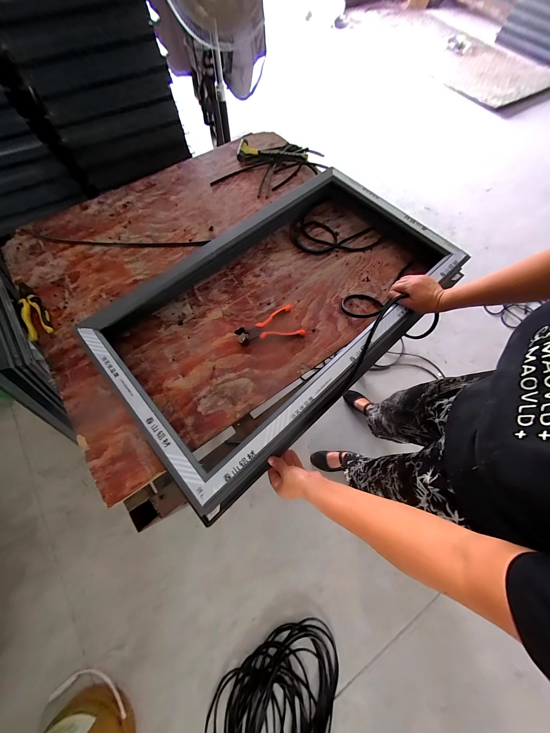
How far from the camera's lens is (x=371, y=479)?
2.289ft

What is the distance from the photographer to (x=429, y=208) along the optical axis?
1971 mm

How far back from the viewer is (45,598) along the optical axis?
3.340 ft

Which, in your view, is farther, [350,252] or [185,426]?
[350,252]

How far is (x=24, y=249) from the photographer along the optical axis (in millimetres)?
717

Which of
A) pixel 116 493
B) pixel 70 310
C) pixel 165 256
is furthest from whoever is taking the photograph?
pixel 165 256

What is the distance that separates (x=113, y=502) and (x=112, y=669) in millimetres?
1021

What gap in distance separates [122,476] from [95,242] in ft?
2.23

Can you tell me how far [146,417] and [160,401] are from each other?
0.302 feet

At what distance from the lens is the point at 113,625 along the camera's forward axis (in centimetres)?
96.5

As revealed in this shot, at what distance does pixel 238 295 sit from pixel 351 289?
12.73 inches

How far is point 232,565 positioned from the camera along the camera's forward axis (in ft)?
3.40

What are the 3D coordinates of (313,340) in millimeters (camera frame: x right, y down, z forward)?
(100, -66, 625)

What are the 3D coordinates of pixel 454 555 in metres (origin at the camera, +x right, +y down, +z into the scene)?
(0.208, 0.218, 0.280)

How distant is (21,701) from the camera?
2.904 ft

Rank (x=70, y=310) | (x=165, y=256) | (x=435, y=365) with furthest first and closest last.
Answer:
(x=435, y=365) → (x=165, y=256) → (x=70, y=310)

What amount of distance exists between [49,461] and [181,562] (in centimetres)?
77.7

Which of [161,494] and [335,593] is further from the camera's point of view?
[335,593]

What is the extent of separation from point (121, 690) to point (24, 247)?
1.58 m

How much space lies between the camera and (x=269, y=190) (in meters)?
0.84

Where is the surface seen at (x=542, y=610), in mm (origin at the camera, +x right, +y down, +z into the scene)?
(191, 175, 173)

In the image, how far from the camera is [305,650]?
0.95 meters

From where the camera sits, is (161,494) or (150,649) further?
(150,649)
